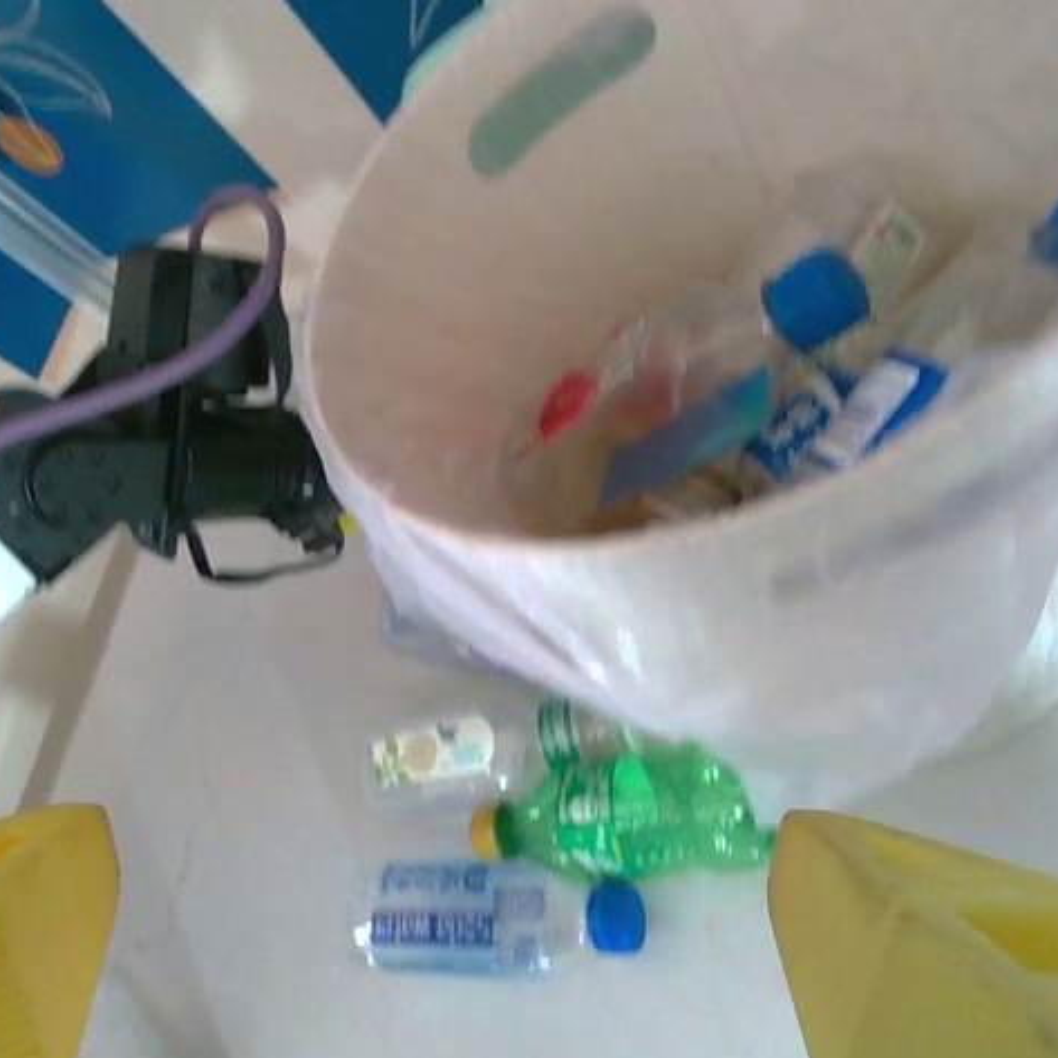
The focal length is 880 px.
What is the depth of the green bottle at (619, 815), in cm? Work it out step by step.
Physical size: about 5.5 cm
Endpoints: (614, 759), (626, 877)
Size in the image = sqrt((626 - 614)^2 + (877 - 759)^2) = 119 px
Depth = focal length * physical size / size in the image = 880 * 5.5 / 119 = 40.7 cm
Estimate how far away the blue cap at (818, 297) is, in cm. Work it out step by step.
Physical size: about 3.2 cm
Endpoints: (774, 327), (854, 274)
Size in the image = sqrt((854 - 774)^2 + (327 - 274)^2) = 96 px
Depth = focal length * physical size / size in the image = 880 * 3.2 / 96 = 29.3 cm
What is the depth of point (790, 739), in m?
0.234
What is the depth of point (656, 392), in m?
0.342
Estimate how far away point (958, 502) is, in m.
0.182
